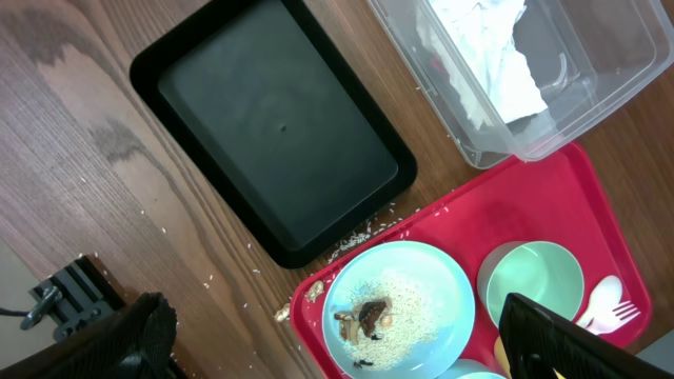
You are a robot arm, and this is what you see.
Toward the red tray at (530, 201): must the light blue plate at (415, 258) shift left or right in the frame?
Right.
Sideways direction to move the gripper away from the black tray at (244, 80)?
Right.
Up or down: which image direction moves the gripper away from the black tray at (244, 80)?
Down.
As seen in the frame, should the black tray at (244, 80) be carried up or down to reach the red tray at (530, 201)?
Down.
Moving the gripper 10 cm ahead, are its fingertips carried past the light blue plate at (415, 258)? (yes/no)
No.
